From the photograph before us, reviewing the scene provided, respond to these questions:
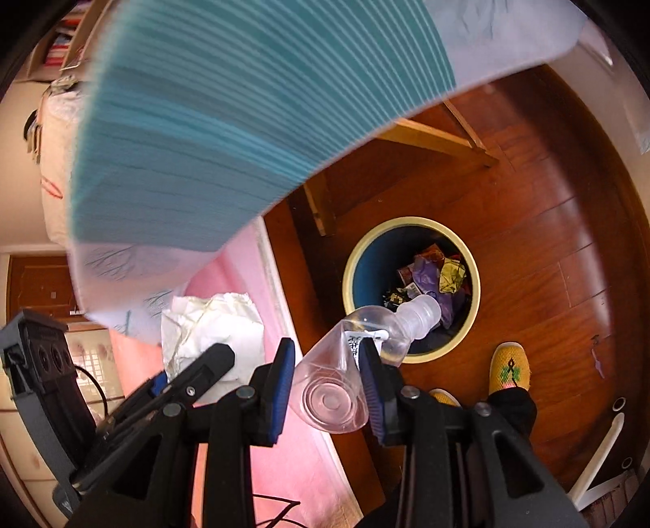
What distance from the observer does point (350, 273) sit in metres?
0.444

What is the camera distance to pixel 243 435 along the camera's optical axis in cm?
5.6

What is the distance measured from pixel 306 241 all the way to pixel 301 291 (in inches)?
9.82

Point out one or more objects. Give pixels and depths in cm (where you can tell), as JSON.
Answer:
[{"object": "bin", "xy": [349, 268], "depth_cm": 44.4}, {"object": "paper wad", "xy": [211, 329], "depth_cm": 12.6}, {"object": "clear plastic bottle", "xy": [419, 315]}, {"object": "wooden table leg", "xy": [321, 203], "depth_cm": 50.5}]

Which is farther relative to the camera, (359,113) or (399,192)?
(399,192)

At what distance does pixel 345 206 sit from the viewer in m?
0.712

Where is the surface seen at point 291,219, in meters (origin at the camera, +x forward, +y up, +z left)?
(0.643, 0.158, 0.093)

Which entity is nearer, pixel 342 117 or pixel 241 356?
pixel 342 117

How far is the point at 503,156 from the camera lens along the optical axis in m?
0.452

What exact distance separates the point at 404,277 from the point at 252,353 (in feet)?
1.492

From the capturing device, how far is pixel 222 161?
108 millimetres

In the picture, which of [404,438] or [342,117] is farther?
[342,117]

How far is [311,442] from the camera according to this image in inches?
16.18

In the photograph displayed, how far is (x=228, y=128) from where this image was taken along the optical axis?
8.9 centimetres

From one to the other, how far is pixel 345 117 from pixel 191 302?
5.22 inches

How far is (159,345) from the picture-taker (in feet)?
1.003

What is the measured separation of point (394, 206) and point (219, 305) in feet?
1.937

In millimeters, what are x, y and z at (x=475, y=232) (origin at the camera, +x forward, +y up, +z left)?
(511, 112, -359)
